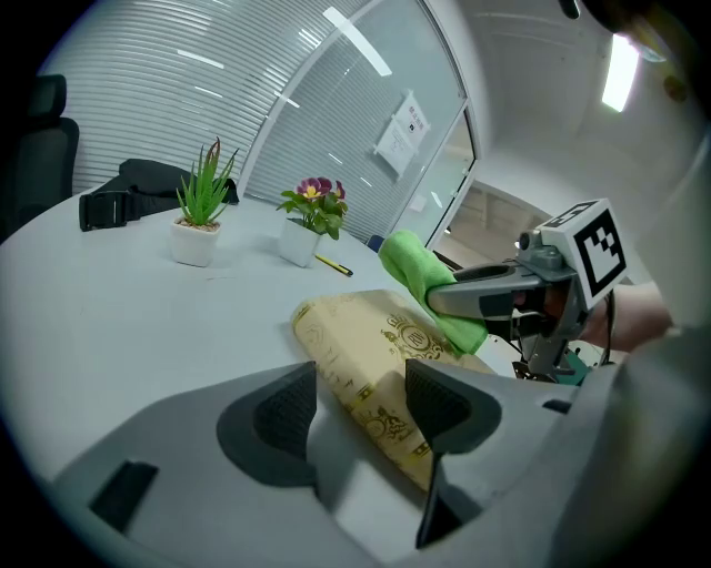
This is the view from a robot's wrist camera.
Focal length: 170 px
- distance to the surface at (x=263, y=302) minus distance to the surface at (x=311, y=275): -111 millimeters
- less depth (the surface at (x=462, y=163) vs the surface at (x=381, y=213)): the surface at (x=381, y=213)
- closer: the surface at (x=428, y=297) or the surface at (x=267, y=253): the surface at (x=428, y=297)
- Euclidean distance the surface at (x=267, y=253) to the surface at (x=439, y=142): 1558 millimeters
